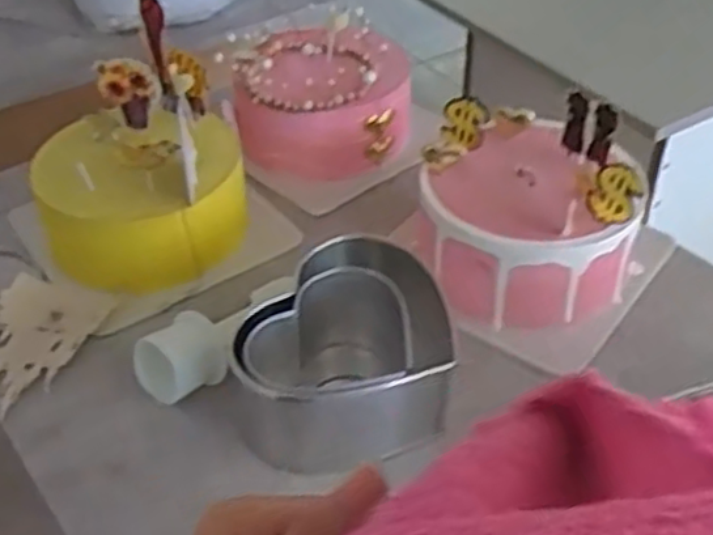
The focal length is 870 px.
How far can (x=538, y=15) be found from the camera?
4.881 ft

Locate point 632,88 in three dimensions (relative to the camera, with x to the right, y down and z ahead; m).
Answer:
(0.509, -0.331, 1.614)

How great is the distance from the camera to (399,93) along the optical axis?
836mm

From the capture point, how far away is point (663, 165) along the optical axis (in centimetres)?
112.5

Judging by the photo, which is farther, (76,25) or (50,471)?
(76,25)

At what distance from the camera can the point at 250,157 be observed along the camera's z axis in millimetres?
867

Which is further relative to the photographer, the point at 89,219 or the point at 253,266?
the point at 253,266

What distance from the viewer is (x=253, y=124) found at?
844 mm

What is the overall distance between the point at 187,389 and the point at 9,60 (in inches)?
26.66

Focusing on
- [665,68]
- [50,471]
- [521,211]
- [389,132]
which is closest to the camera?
[50,471]

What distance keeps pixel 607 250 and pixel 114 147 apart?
42.1 centimetres

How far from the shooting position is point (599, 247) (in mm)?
658

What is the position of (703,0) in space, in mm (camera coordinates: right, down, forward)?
(593, -457, 1496)

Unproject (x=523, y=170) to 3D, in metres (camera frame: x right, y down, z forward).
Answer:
(0.136, -0.079, 0.710)

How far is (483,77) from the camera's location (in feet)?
4.393

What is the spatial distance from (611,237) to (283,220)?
0.297 m

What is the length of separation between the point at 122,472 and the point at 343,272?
8.35 inches

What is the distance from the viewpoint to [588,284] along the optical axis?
67.2cm

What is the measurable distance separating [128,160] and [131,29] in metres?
0.413

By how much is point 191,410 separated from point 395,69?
0.384m

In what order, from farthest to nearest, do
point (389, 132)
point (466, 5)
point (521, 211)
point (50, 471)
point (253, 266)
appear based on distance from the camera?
point (466, 5), point (389, 132), point (253, 266), point (521, 211), point (50, 471)

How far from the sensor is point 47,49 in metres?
1.124

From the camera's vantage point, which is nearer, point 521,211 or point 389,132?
point 521,211
